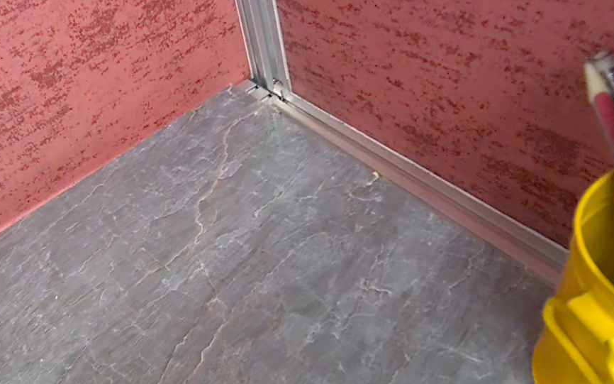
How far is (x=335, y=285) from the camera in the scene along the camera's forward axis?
1.231ft

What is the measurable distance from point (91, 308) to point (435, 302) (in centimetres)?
27.0

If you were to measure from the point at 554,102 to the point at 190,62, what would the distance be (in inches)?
14.33

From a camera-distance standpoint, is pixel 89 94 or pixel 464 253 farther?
pixel 89 94

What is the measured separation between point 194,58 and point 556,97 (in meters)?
0.36

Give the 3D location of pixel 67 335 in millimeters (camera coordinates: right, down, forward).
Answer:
(-202, 114, 366)

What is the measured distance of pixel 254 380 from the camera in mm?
326

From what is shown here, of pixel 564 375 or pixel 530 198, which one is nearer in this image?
pixel 564 375

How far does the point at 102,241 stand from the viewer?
44.1 centimetres

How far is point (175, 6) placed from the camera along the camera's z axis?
0.53 m

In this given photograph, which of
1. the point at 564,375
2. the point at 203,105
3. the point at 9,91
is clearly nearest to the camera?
the point at 564,375

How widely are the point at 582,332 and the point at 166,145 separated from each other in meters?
0.41

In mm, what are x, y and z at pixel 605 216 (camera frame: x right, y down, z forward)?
(128, 12, 266)

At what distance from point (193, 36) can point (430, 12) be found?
10.47 inches

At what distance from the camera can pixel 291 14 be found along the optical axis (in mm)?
570

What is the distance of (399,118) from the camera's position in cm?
51.7

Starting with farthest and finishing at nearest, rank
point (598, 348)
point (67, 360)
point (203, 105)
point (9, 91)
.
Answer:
point (203, 105)
point (9, 91)
point (67, 360)
point (598, 348)

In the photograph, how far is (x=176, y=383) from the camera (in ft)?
1.08

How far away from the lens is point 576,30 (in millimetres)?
348

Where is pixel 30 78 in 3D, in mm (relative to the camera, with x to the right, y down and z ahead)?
(-286, -115, 452)

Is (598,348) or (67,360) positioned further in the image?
(67,360)

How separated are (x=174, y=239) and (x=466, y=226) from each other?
23.4 cm

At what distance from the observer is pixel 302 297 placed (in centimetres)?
37.1
